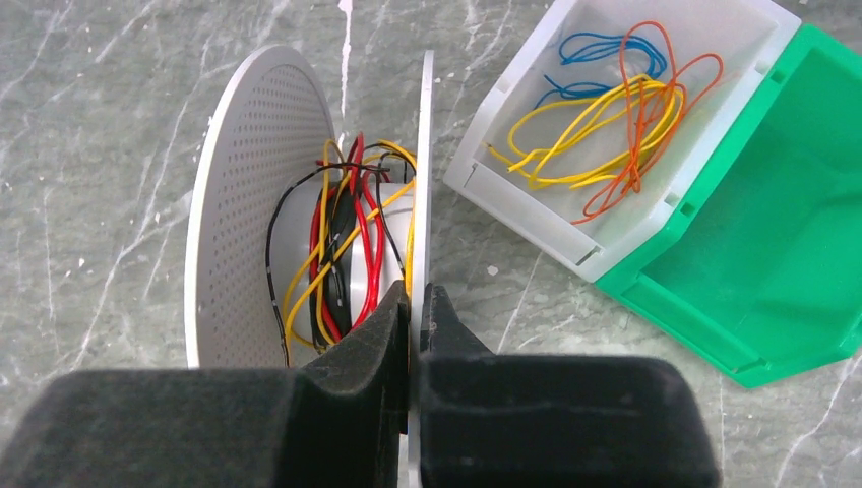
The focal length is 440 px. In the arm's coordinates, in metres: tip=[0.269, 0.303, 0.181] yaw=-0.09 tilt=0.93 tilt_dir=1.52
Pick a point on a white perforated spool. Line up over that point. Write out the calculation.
White perforated spool: at (270, 126)
Spot straight below the gripper: (444, 281)
Error right in the picture ~ -0.060 m
Error up in the picture ~ 0.064 m
Picture right, in the arm's axes = (cos(yaw), sin(yaw)) = (cos(-0.09), sin(-0.09)) = (0.996, -0.090)
Picture up, in the arm's axes = (-sin(yaw), cos(yaw)) = (0.090, 0.996)
Move = error right * picture right + error up * picture up = -0.060 * (0.996, -0.090) + 0.064 * (0.090, 0.996) = (-0.054, 0.069) m
Goal = tip + move = (0.269, 0.303) + (-0.054, 0.069) = (0.215, 0.372) m
Distance to move = sqrt((-0.054)**2 + 0.069**2) = 0.088 m
Lined up before moving (within 0.02 m)? 0.088 >= 0.02, so no
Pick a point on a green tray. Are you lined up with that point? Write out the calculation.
Green tray: at (743, 279)
Spot straight below the gripper: (444, 281)
Error right in the picture ~ 0.215 m
Error up in the picture ~ 0.002 m
Picture right, in the arm's axes = (cos(yaw), sin(yaw)) = (cos(-0.09), sin(-0.09)) = (0.996, -0.090)
Picture up, in the arm's axes = (-sin(yaw), cos(yaw)) = (0.090, 0.996)
Move = error right * picture right + error up * picture up = 0.215 * (0.996, -0.090) + 0.002 * (0.090, 0.996) = (0.214, -0.017) m
Goal = tip + move = (0.269, 0.303) + (0.214, -0.017) = (0.483, 0.286) m
Distance to move = sqrt(0.214**2 + (-0.017)**2) = 0.215 m
Lined up (within 0.02 m)? 0.215 >= 0.02, so no
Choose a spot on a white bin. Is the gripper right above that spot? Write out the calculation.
White bin: at (743, 29)
Spot straight below the gripper: (444, 281)
Error right in the picture ~ 0.178 m
Error up in the picture ~ 0.149 m
Picture right, in the arm's axes = (cos(yaw), sin(yaw)) = (cos(-0.09), sin(-0.09)) = (0.996, -0.090)
Picture up, in the arm's axes = (-sin(yaw), cos(yaw)) = (0.090, 0.996)
Move = error right * picture right + error up * picture up = 0.178 * (0.996, -0.090) + 0.149 * (0.090, 0.996) = (0.191, 0.132) m
Goal = tip + move = (0.269, 0.303) + (0.191, 0.132) = (0.460, 0.435) m
Distance to move = sqrt(0.191**2 + 0.132**2) = 0.232 m
Lined up (within 0.02 m)? 0.232 >= 0.02, so no
